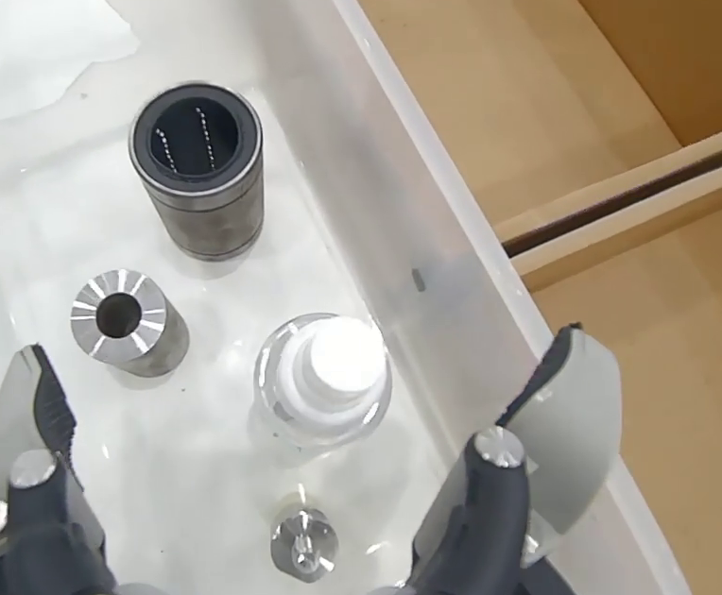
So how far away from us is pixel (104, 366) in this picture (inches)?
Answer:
8 inches
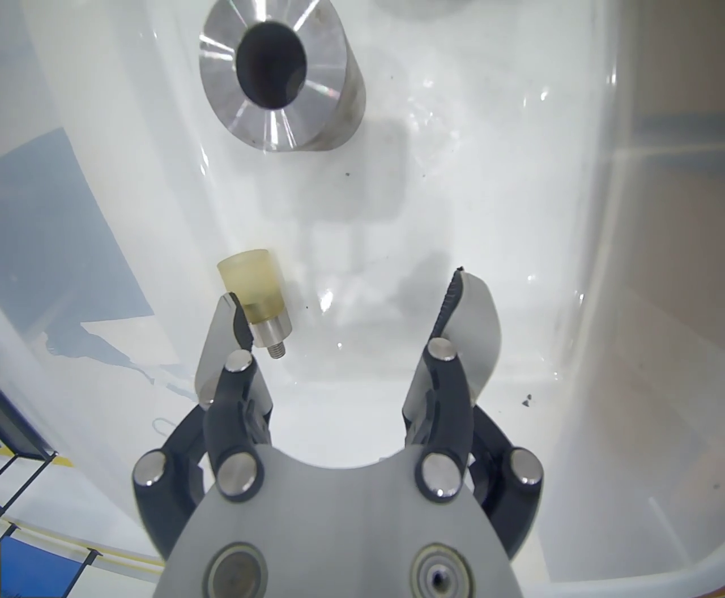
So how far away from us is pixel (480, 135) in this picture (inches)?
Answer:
4 inches
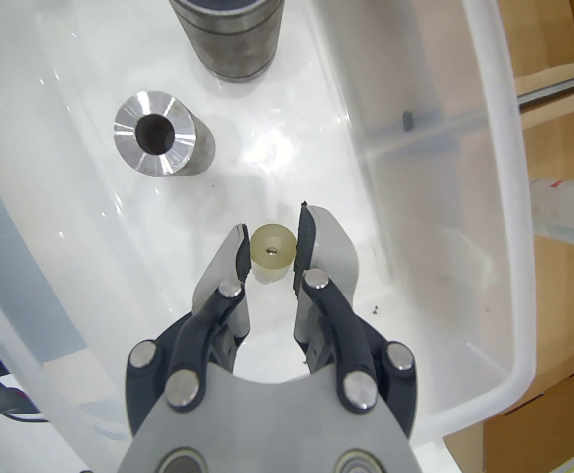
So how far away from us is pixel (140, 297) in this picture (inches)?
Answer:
7 inches
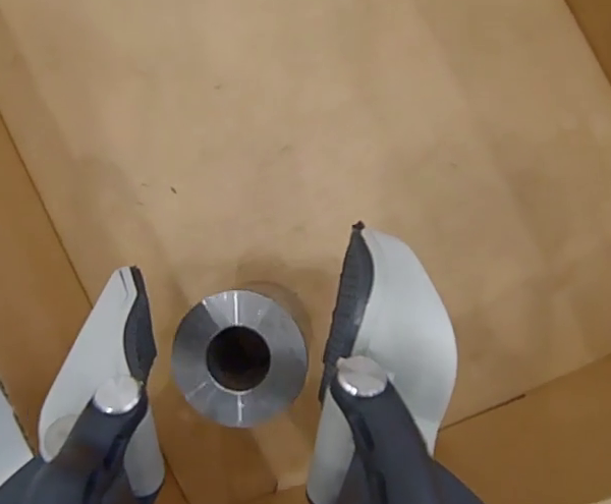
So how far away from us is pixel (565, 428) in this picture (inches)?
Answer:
6 inches
